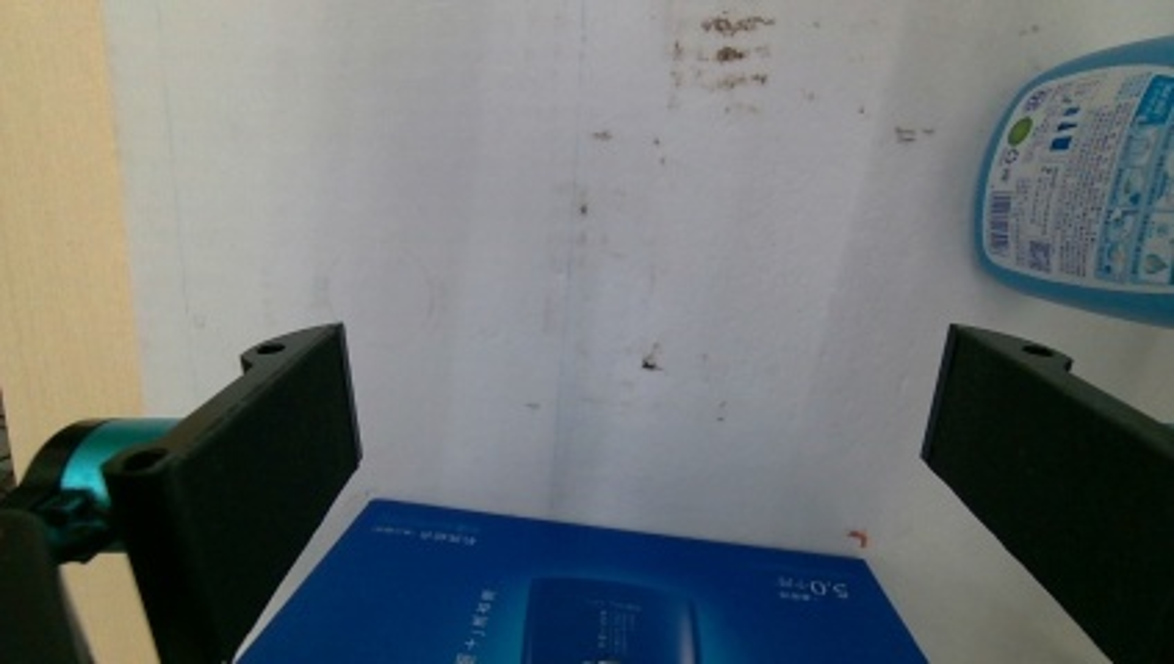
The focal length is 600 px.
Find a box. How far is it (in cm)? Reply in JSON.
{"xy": [447, 587], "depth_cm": 23.9}
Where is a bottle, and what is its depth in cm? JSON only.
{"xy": [1072, 200], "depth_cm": 19.9}
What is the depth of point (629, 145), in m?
0.254
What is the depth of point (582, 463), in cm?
28.9
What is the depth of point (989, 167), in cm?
24.1
